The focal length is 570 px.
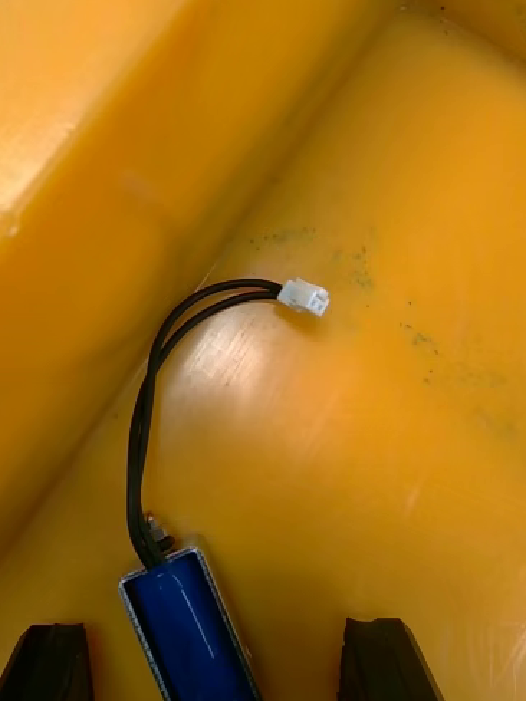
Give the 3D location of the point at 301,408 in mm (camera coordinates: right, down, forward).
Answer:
(7, 12, 113)

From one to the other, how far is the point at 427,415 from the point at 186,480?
5.0cm

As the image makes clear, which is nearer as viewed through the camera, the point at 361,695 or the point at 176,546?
the point at 361,695

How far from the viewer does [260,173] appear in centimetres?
11.1

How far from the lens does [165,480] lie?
109 millimetres

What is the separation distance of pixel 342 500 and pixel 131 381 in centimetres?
4.8

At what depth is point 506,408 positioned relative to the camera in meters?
0.118

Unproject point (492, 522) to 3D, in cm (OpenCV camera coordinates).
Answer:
(4.5, 3.4, 11.4)

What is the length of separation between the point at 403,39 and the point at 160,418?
0.099m

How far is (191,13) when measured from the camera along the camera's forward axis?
0.181ft

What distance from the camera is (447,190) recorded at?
0.408ft

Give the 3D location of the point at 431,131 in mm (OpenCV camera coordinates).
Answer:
(36, -47, 126)

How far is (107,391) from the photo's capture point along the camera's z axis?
0.103 metres

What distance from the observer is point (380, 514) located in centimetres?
11.2

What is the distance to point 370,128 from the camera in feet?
0.410

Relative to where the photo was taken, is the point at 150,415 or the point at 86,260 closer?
the point at 86,260

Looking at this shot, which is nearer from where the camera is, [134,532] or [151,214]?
[151,214]

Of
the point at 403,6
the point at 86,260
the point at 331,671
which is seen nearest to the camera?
the point at 86,260

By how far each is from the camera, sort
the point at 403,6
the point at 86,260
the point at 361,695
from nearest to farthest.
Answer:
the point at 86,260 < the point at 361,695 < the point at 403,6

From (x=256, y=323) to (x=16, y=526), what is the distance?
6.0 centimetres

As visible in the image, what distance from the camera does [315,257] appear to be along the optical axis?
119 mm

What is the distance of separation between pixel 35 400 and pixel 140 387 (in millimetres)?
36
